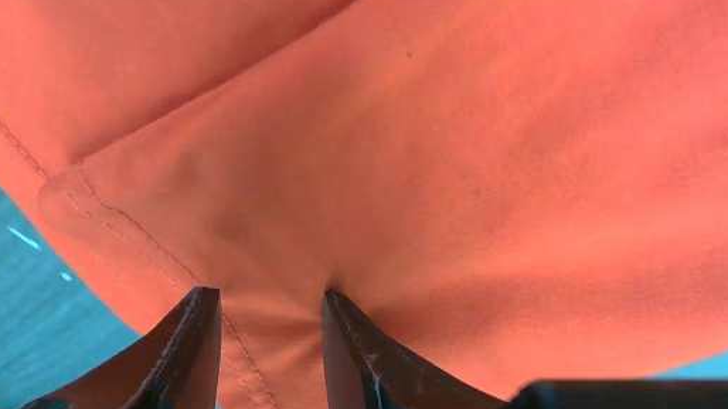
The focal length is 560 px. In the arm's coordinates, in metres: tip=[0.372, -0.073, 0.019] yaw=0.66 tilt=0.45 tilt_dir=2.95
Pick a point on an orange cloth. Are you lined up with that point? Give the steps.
Orange cloth: at (446, 108)
Where the gripper would land: (273, 297)
Error right in the picture: about 0.037 m
Error up in the picture: about 0.057 m
Picture right, in the arm's axes = (cos(yaw), sin(yaw)) = (cos(0.66), sin(0.66)) = (0.790, 0.613)
Picture up, in the arm's axes = (-sin(yaw), cos(yaw)) = (-0.613, 0.790)
Move = error right * picture right + error up * picture up = 0.037 * (0.790, 0.613) + 0.057 * (-0.613, 0.790) = (-0.006, 0.068) m
New position = tip + move = (0.372, -0.073) + (-0.006, 0.068) = (0.366, -0.005) m
Distance to move = sqrt((-0.006)^2 + 0.068^2) = 0.068 m
Lined up (within 0.02 m)? 0.068 >= 0.02, so no
